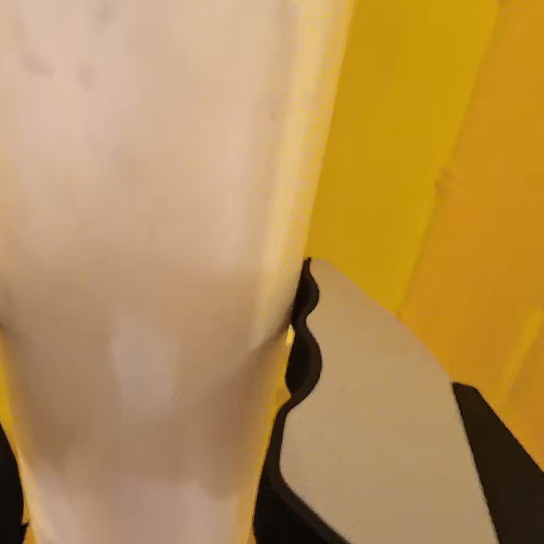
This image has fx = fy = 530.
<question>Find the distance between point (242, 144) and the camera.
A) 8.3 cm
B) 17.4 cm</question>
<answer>A)</answer>
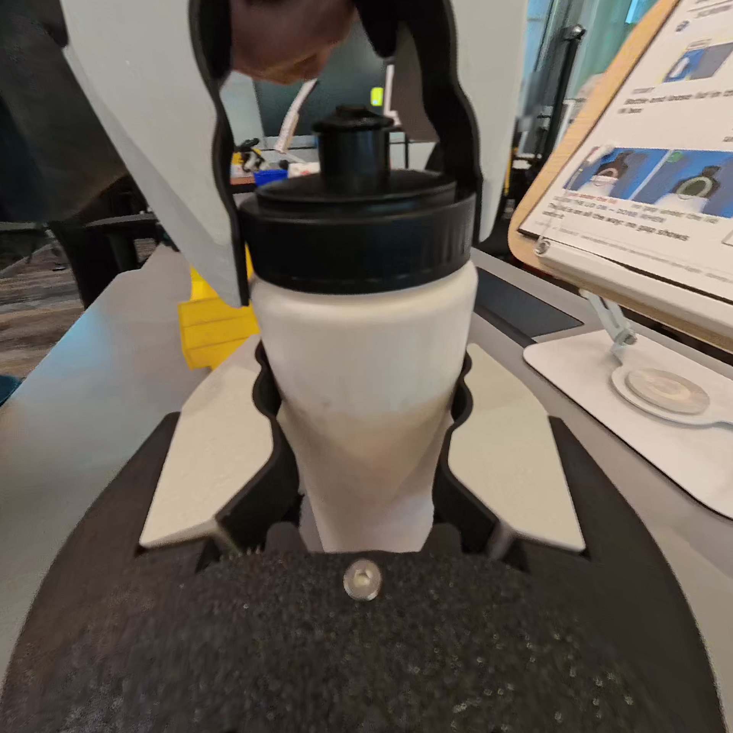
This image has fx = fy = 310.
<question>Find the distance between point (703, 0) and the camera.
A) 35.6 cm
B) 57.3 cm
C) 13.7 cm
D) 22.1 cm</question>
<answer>D)</answer>
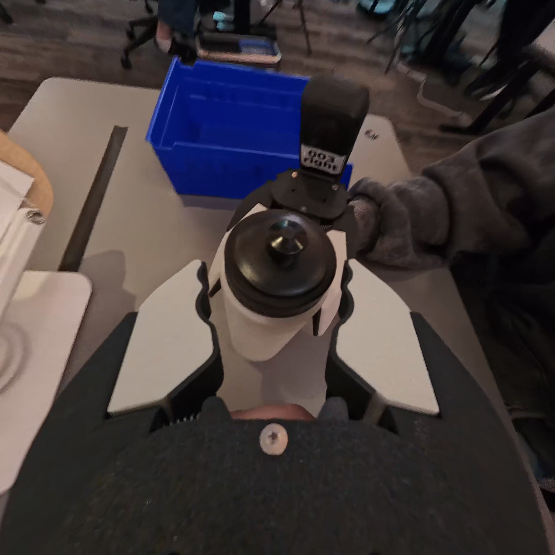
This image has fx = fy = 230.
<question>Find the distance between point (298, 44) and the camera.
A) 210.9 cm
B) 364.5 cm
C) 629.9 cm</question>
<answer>A)</answer>
